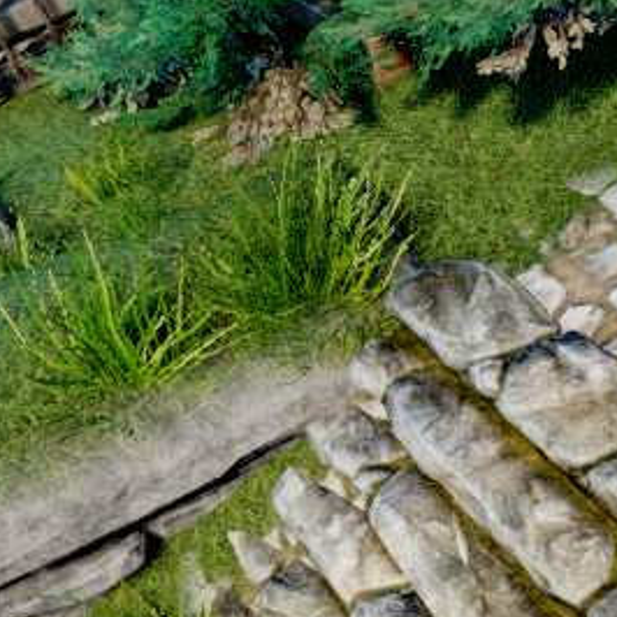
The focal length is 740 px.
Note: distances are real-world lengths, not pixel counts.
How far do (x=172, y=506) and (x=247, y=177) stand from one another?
7.36 feet

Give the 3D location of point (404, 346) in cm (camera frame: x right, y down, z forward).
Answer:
(47, 22, 373)

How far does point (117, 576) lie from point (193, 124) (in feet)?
10.7

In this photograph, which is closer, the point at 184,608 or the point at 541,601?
the point at 541,601

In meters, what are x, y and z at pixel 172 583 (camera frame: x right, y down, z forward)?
(-0.77, 1.55, 3.93)

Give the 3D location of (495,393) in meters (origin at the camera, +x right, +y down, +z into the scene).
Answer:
(0.78, 0.37, 3.10)

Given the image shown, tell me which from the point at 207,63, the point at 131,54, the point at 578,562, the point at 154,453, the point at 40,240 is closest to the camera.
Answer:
the point at 578,562

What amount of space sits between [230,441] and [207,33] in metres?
2.61

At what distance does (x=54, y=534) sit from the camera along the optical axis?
11.1 feet

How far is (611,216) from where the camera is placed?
3.59 m

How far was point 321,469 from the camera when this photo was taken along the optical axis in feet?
12.2

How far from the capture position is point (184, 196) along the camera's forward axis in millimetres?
5143

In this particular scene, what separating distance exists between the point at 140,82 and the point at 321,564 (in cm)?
401

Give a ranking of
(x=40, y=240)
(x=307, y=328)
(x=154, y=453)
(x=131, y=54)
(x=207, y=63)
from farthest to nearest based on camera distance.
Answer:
(x=131, y=54) → (x=40, y=240) → (x=207, y=63) → (x=307, y=328) → (x=154, y=453)

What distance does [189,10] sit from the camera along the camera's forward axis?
16.4 feet

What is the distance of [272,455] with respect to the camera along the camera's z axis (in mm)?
3878

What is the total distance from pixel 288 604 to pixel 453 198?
2364mm

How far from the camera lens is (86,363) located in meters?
3.32

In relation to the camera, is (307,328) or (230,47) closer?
(307,328)

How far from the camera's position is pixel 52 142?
6.12m

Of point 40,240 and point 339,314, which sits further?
point 40,240

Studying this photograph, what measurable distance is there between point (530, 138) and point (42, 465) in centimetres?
308

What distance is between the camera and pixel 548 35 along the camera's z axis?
3.58m
